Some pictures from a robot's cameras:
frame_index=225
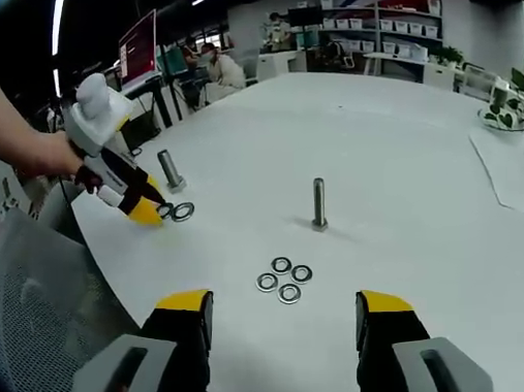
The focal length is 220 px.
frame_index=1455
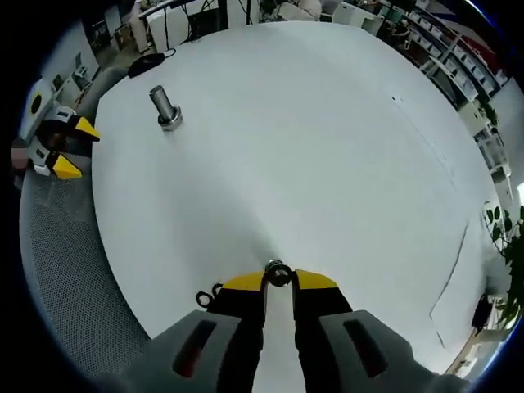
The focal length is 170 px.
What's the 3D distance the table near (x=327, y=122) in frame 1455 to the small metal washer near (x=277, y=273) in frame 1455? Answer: Around 20.3 centimetres, point to point.
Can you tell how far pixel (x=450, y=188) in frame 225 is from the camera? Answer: Looks like 22.3 centimetres.
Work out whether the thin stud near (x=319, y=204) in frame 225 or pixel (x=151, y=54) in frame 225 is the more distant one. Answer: Pixel (x=151, y=54) in frame 225 is more distant.
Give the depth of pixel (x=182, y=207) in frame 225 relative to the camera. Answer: That's 30.2 centimetres.
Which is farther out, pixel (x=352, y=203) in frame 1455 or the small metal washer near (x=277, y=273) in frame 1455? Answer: Pixel (x=352, y=203) in frame 1455 is further.
